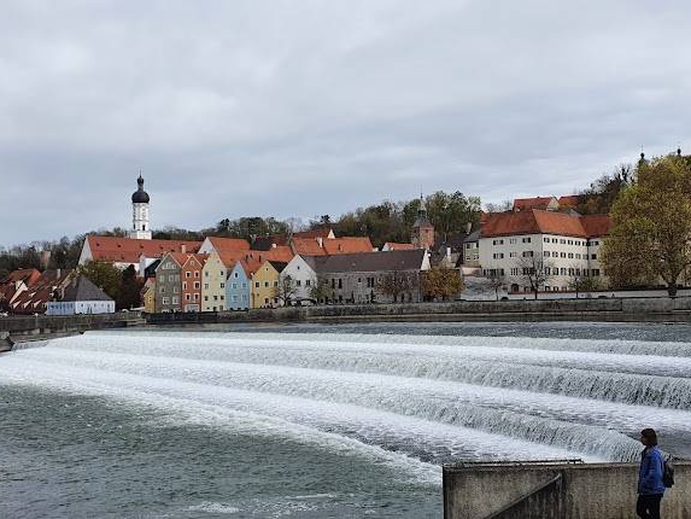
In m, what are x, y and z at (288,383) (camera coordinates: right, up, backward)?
(-1.94, -4.25, -28.96)

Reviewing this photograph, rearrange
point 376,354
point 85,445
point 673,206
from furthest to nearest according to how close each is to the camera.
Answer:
point 673,206, point 376,354, point 85,445

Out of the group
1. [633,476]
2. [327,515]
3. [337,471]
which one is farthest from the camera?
[337,471]

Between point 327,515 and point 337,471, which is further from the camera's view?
point 337,471

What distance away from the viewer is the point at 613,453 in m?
15.4

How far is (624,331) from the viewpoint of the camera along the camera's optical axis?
38372 mm

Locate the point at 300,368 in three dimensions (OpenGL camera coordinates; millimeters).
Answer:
(-1699, -4179, -32269)

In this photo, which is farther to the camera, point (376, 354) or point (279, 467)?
point (376, 354)

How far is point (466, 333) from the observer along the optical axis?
143 ft

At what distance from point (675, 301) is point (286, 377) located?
3548 centimetres

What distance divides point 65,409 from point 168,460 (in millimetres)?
10471

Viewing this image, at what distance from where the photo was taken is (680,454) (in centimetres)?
1409

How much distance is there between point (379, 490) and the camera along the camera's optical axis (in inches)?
612

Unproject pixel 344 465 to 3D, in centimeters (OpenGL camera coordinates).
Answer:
(-2, -435, -1776)

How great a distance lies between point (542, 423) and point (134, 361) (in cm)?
2731

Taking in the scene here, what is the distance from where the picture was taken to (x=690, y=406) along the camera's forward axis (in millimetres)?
18489

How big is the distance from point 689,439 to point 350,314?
60.0 m

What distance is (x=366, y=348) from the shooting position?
1406 inches

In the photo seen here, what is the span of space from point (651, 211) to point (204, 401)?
143 ft

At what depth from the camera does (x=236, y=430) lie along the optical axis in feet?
74.2

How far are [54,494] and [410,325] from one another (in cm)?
4243

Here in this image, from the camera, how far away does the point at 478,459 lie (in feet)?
54.6

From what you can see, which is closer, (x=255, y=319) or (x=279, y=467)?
(x=279, y=467)
